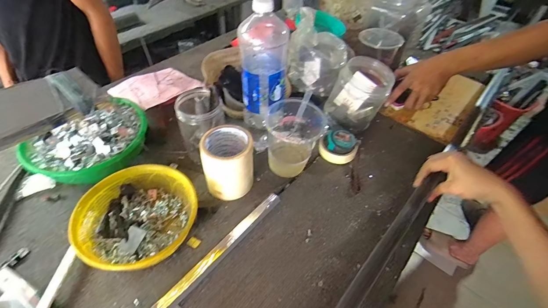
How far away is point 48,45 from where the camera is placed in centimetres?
82.0

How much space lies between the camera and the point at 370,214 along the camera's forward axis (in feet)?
1.879

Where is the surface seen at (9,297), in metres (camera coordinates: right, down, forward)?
(-0.400, 0.217, 0.434)

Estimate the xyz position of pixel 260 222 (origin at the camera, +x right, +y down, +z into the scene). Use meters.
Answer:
(-0.026, 0.127, 0.535)

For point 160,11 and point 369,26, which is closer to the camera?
point 369,26

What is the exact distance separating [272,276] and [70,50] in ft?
2.892

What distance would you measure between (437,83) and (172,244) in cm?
71.2

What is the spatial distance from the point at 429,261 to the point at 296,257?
1.552 m

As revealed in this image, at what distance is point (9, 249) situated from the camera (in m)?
0.498

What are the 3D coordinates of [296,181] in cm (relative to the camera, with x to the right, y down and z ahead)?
(4.7, 5.9, 61.4)

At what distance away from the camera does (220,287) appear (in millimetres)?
461

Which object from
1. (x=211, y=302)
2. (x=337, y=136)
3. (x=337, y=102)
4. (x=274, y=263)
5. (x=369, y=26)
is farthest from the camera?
(x=369, y=26)

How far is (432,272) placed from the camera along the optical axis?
1658 mm

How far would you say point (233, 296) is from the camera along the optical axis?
45.5 cm

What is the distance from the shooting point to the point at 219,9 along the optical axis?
1.872 metres

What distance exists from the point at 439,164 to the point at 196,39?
1.852m

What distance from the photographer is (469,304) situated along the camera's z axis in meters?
1.558

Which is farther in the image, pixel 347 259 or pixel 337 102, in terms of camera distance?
pixel 337 102

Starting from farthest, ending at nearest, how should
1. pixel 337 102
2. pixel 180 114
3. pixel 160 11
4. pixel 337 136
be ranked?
1. pixel 160 11
2. pixel 337 102
3. pixel 337 136
4. pixel 180 114

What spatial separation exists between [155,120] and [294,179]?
378 mm

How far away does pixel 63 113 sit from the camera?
1.296 ft

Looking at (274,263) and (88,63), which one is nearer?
(274,263)

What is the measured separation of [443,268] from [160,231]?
1.757 m
